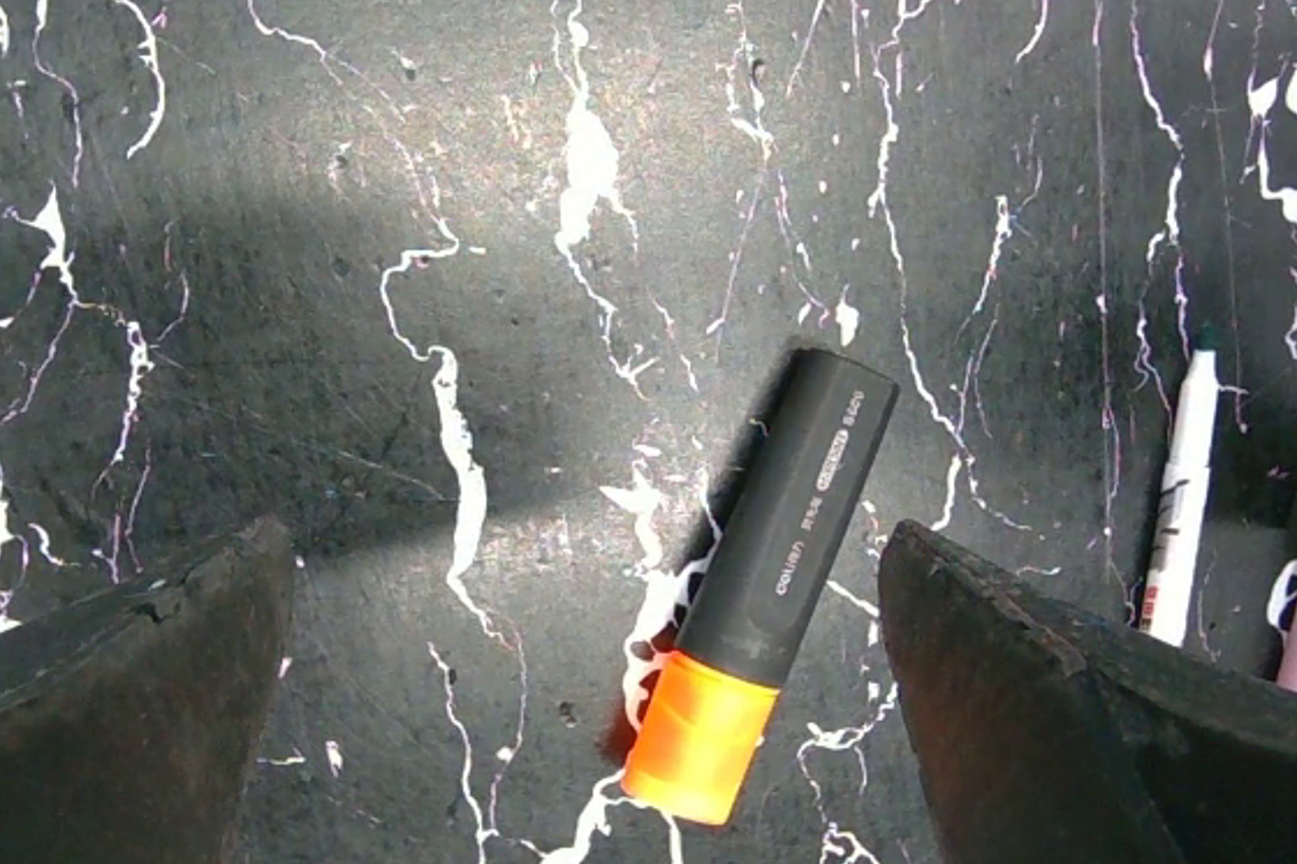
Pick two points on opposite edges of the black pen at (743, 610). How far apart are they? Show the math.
Real size ≈ 10.6 cm
Edge pixels: (664, 811), (845, 357)
Size in the image = √((845 - 664)² + (811 - 357)²) = 489 px
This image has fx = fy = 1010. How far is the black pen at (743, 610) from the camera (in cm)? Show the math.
Depth = focal length · real size / size in the image = 1010 · 10.6 / 489 = 21.9 cm
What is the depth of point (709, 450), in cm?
22.3
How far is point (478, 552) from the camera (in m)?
0.214
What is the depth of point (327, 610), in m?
0.208
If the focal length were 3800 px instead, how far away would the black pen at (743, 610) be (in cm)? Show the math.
Depth = focal length · real size / size in the image = 3800 · 10.6 / 489 = 82.4 cm
